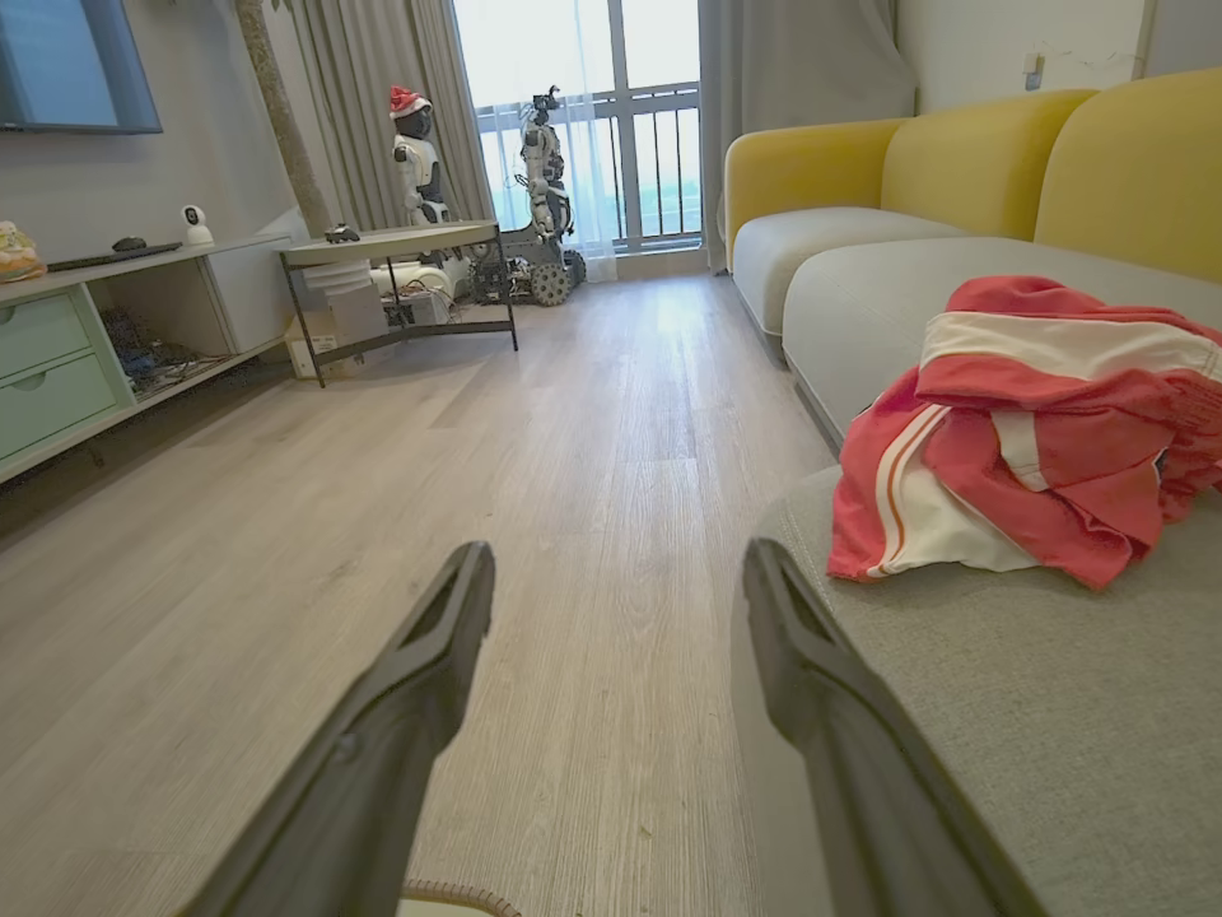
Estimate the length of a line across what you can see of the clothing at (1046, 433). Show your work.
Physical size ≈ 16.7 cm
Opposite edges: (1042, 564), (1051, 281)
Apparent size = sqrt((1051 - 1042)^2 + (564 - 281)^2) = 283 px
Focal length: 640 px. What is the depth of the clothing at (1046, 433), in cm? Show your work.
Depth = focal length * physical size / apparent size = 640 * 16.7 / 283 = 37.8 cm
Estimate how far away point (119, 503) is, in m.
1.56
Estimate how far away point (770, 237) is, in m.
2.06
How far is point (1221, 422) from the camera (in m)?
0.34
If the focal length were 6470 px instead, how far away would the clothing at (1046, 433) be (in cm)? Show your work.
Depth = focal length * physical size / apparent size = 6470 * 16.7 / 283 = 381.8 cm
